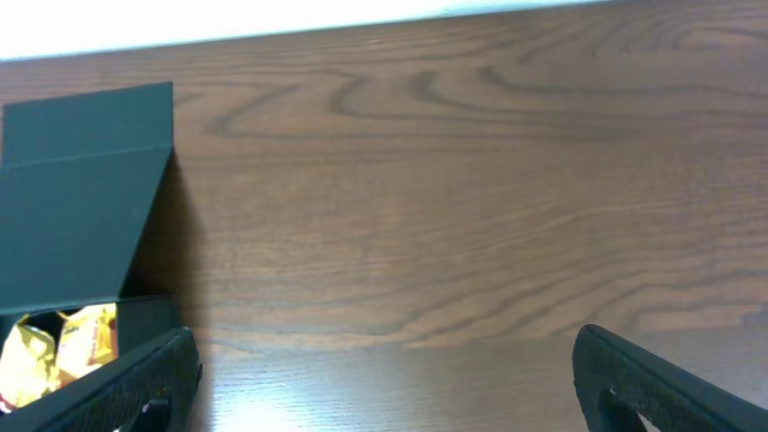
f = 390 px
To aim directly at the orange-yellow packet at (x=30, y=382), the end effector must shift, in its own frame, down.
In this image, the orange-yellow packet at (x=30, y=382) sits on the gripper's left.
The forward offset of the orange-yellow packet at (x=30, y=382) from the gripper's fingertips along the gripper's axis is 19.0cm.
